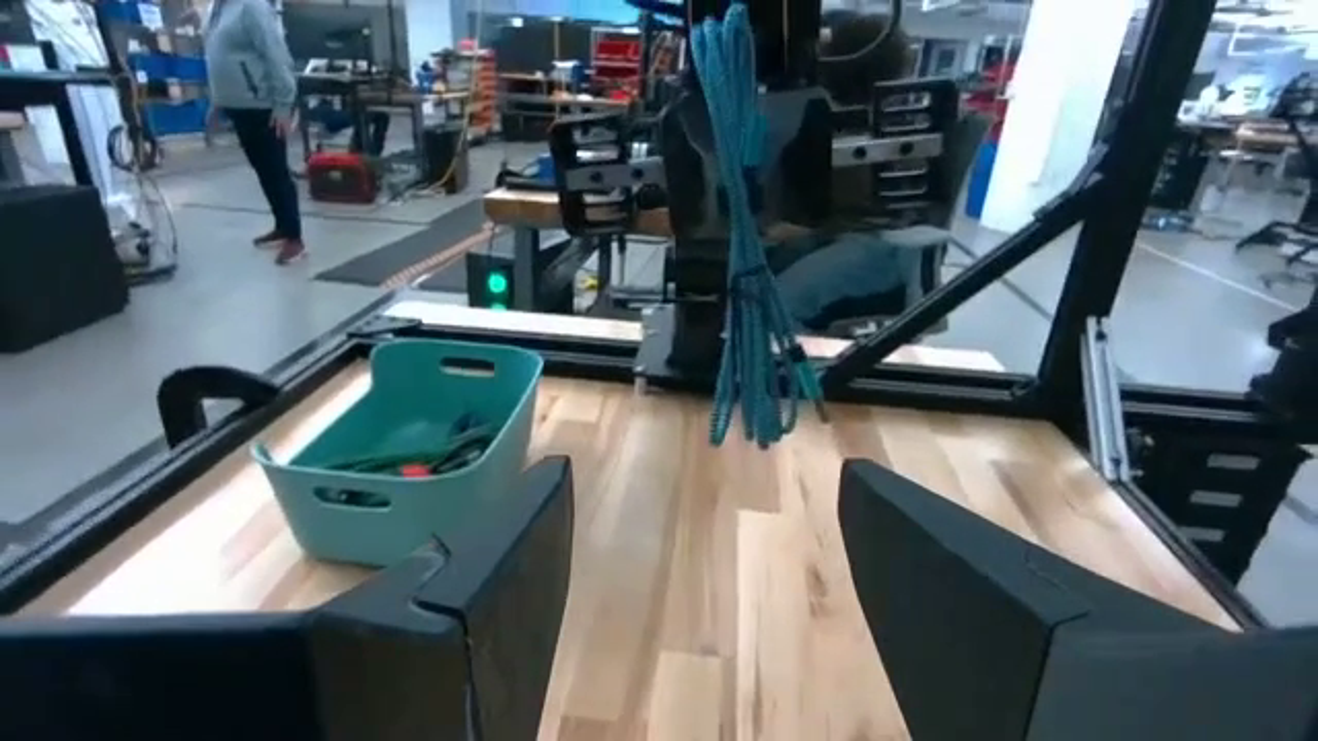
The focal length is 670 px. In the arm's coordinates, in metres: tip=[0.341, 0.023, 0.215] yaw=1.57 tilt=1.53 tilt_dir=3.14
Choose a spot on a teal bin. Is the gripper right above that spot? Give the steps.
Teal bin: pixel (328, 521)
Spot straight below the gripper: below the image
Gap right in the image ≈ -0.206 m
Gap up in the image ≈ 0.240 m
Image right, in the arm's axes = (cos(yaw), sin(yaw)) = (cos(1.57), sin(1.57)) = (0.001, 1.000)
Image up, in the arm's axes = (-sin(yaw), cos(yaw)) = (-1.000, 0.001)
Move = gap right × image right + gap up × image up = -0.206 × (0.001, 1.000) + 0.240 × (-1.000, 0.001) = (-0.240, -0.206) m
Goal = tip + move = (0.341, 0.023) + (-0.240, -0.206) = (0.101, -0.183) m
Distance to move = √((-0.240)² + (-0.206)²) = 0.316 m
Lined up (within 0.02 m)? 0.316 ≥ 0.02, so no
